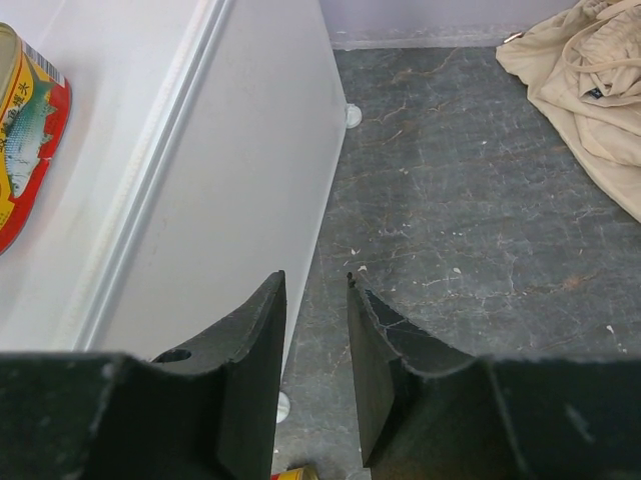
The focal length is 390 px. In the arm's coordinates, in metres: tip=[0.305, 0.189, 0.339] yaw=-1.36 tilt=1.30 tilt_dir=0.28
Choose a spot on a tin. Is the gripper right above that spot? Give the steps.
Tin: pixel (34, 90)
Where the gripper would land: (390, 365)
Error right in the picture ≈ -0.170 m
Error up in the picture ≈ 0.131 m
Picture right, in the arm's axes = (cos(yaw), sin(yaw)) = (cos(-1.36), sin(-1.36)) = (0.209, -0.978)
Picture up, in the arm's axes = (-sin(yaw), cos(yaw)) = (0.978, 0.209)
Move = error right * picture right + error up * picture up = -0.170 * (0.209, -0.978) + 0.131 * (0.978, 0.209) = (0.093, 0.194) m
Target = tip + move = (0.305, 0.189) + (0.093, 0.194) = (0.398, 0.383) m
Distance to move = sqrt(0.093^2 + 0.194^2) = 0.215 m
Lined up (within 0.02 m)? 0.215 >= 0.02, so no
